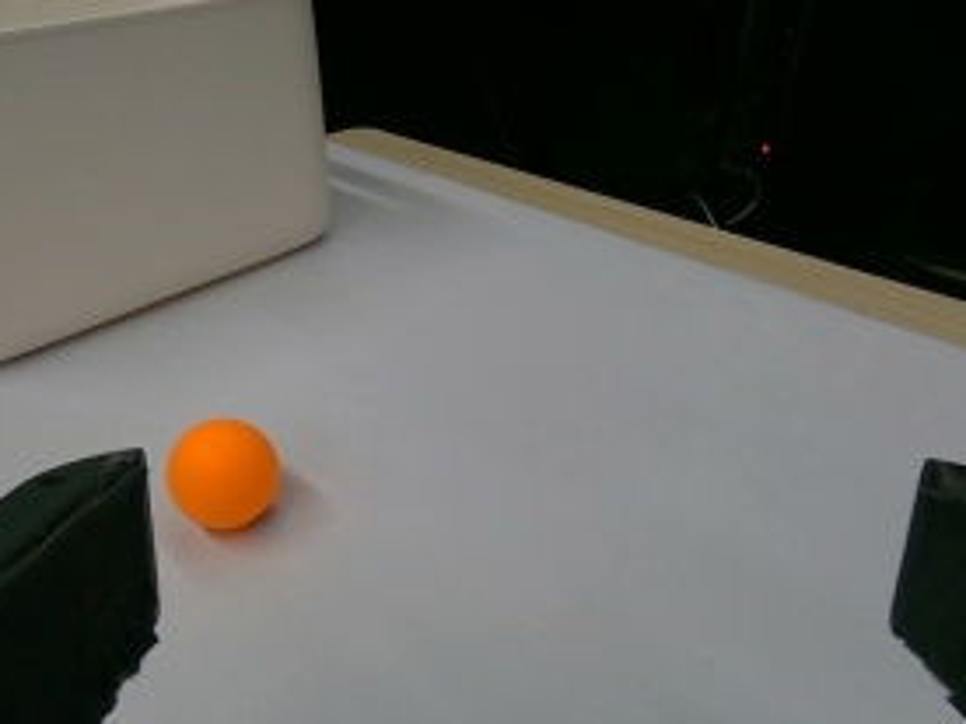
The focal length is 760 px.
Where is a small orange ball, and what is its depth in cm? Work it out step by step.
Location: (222, 473)
Edge pixels: (184, 434), (263, 513)
Span in the image = √((263 - 184)² + (513 - 434)²) = 112 px
Physical span ≈ 3.9 cm
Depth = focal length · physical span / span in the image = 760 · 3.9 / 112 = 26.5 cm
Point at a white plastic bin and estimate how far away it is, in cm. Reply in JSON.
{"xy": [54, 152], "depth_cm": 34.7}
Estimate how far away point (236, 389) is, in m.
0.358
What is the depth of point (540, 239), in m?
0.473
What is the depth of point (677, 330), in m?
0.380
